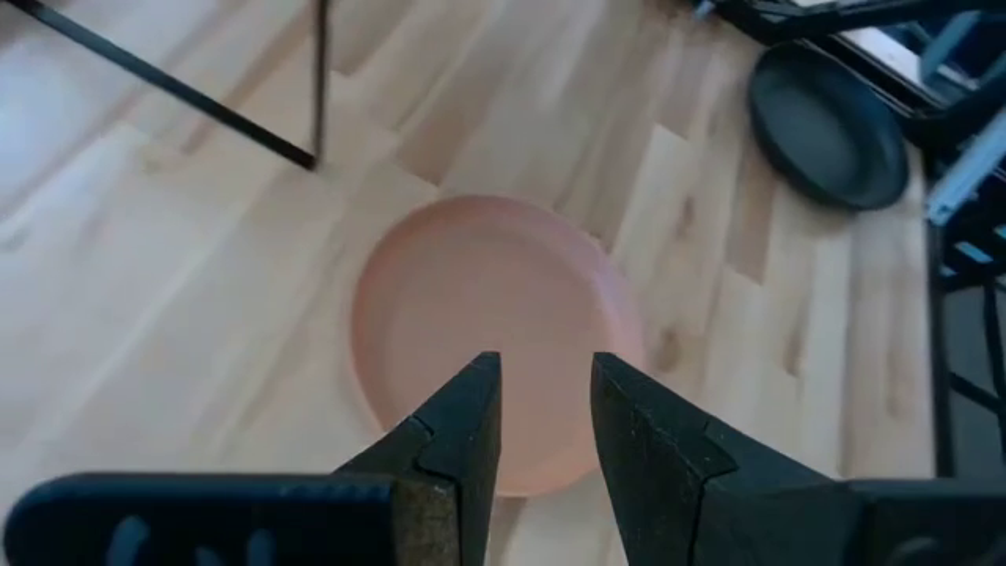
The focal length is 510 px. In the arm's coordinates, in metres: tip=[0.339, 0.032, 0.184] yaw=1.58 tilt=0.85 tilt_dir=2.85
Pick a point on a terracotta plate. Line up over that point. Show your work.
Terracotta plate: pixel (495, 340)
Where the gripper would land: (412, 472)
Error right in the picture ~ 0.046 m
Error up in the picture ~ 0.082 m
Picture right, in the arm's axes = (cos(yaw), sin(yaw)) = (cos(1.58), sin(1.58)) = (-0.009, 1.000)
Picture up, in the arm's axes = (-sin(yaw), cos(yaw)) = (-1.000, -0.009)
Move = error right * picture right + error up * picture up = 0.046 * (-0.009, 1.000) + 0.082 * (-1.000, -0.009) = (-0.082, 0.045) m
New position = tip + move = (0.339, 0.032) + (-0.082, 0.045) = (0.257, 0.077) m
Distance to move = sqrt((-0.082)**2 + 0.045**2) = 0.094 m
Lined up before moving (within 0.02 m)? 0.094 >= 0.02, so no
